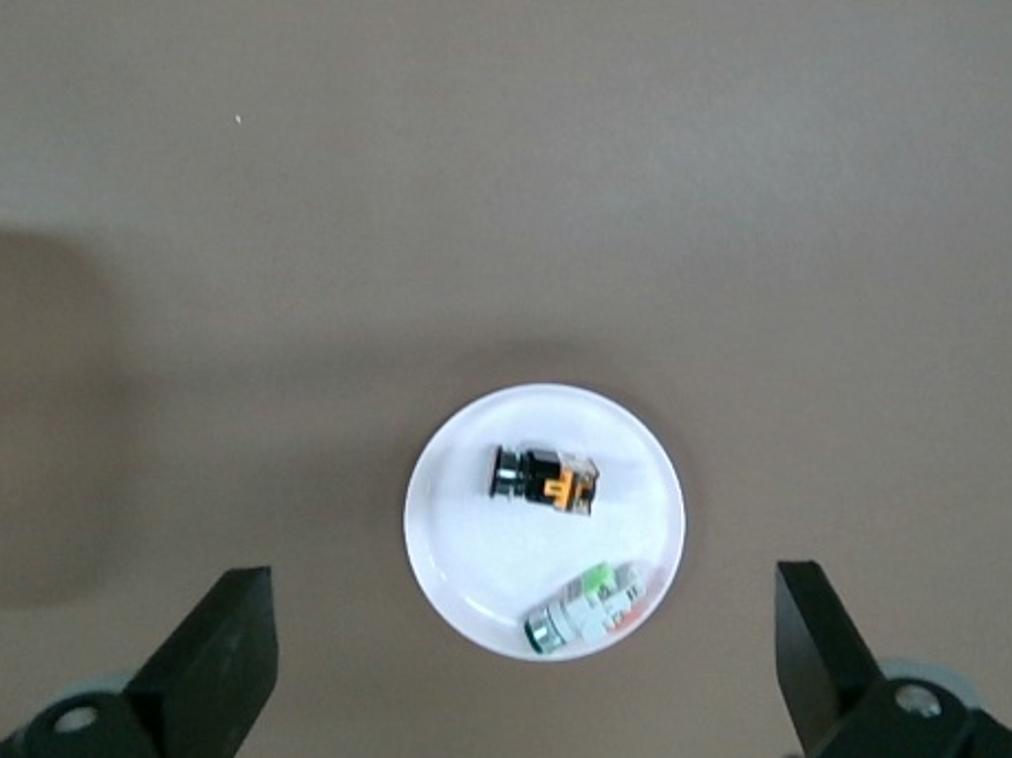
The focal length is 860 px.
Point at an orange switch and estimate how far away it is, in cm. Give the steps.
Position in the image: (545, 481)
Opposite edges: (491, 467), (593, 489)
Apparent span = √((593 − 491)² + (489 − 467)²) = 104 px
Physical span ≈ 6.6 cm
Distance = focal length × physical span ÷ apparent span = 860 × 6.6 ÷ 104 = 54.6 cm
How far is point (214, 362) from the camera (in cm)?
57.4
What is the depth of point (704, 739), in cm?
58.3
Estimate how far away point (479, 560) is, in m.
0.577
